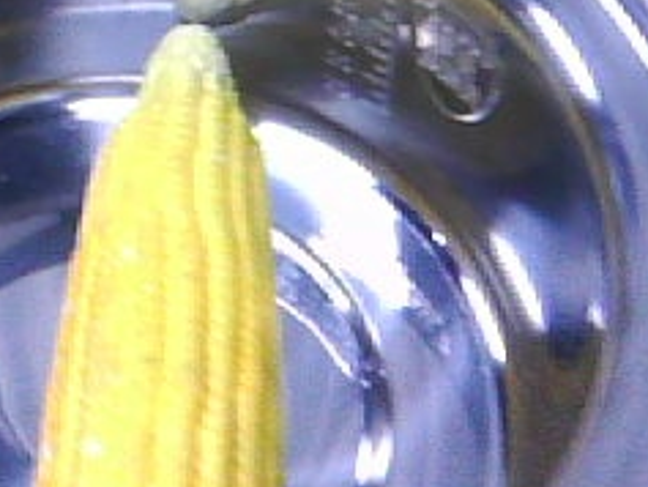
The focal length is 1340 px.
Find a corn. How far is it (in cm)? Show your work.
Position in the image: (159, 469)
Endpoints: (50, 391), (280, 391)
Apparent size = 280 − 50 = 230 px
True size ≈ 4.6 cm
Depth = focal length × true size / apparent size = 1340 × 4.6 / 230 = 26.8 cm
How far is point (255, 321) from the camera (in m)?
0.28
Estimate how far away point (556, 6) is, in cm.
26.8
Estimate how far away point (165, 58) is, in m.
0.32
